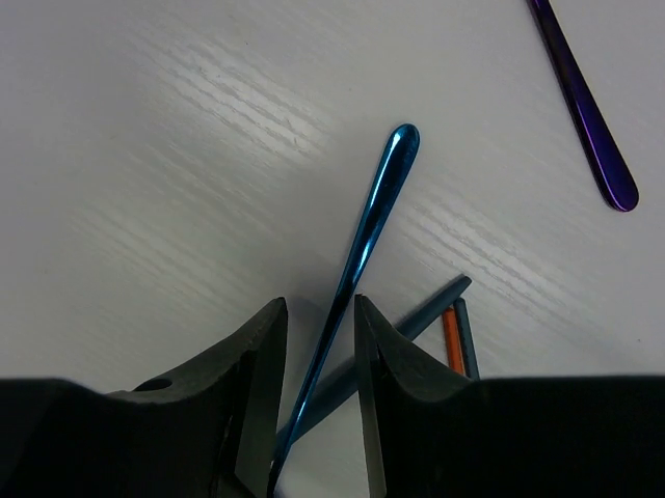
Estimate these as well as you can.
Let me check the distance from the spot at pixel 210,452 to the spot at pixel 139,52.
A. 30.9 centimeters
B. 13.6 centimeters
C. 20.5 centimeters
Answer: B
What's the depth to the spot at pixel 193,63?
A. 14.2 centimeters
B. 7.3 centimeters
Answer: A
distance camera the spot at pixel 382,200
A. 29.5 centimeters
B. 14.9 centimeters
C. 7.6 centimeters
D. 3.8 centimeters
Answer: B
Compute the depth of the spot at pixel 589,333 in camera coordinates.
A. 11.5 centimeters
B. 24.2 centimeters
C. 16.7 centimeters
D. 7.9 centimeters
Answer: C
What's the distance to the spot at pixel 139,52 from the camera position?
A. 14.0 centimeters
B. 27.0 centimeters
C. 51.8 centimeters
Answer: A
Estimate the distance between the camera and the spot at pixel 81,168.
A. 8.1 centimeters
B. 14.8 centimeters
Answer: B
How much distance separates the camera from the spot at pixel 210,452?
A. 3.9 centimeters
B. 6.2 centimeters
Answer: B
